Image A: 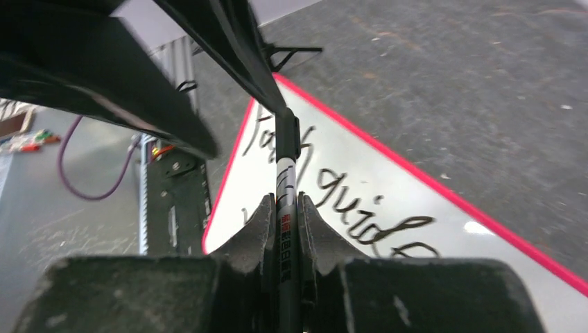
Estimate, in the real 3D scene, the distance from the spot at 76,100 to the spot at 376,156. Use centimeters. 20.0 centimetres
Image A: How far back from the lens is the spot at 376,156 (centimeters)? 24.2 centimetres
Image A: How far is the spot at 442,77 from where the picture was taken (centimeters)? 50.6 centimetres
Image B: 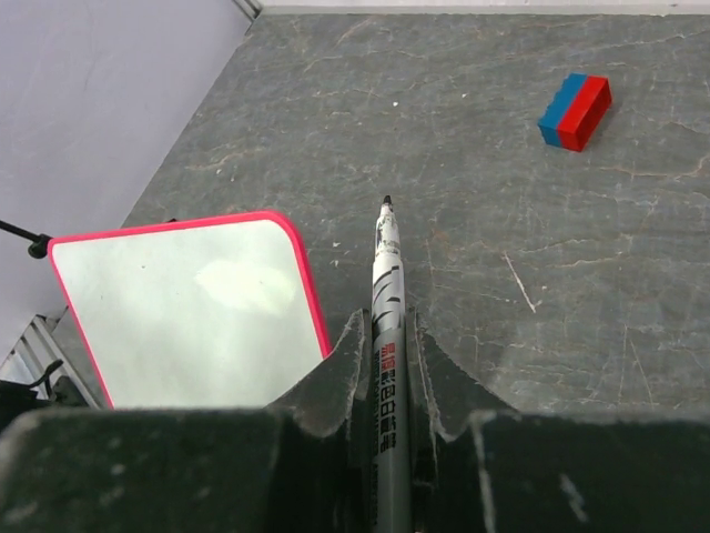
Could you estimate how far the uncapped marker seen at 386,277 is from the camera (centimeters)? 15.0 centimetres
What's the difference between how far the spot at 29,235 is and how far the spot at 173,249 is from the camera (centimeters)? 26.1 centimetres
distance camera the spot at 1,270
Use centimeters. 88.5 centimetres
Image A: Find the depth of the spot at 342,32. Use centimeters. 62.1 centimetres
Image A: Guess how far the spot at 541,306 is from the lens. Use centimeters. 17.8 centimetres
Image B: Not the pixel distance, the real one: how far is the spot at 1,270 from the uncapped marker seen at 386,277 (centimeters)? 96.2 centimetres
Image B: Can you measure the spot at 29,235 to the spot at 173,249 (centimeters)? 38.1 centimetres
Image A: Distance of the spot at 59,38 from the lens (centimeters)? 9.2 centimetres
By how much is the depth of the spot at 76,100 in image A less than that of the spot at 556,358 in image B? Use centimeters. 28.6 centimetres
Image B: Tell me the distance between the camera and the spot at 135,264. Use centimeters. 44.0 centimetres
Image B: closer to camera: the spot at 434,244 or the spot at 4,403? the spot at 434,244
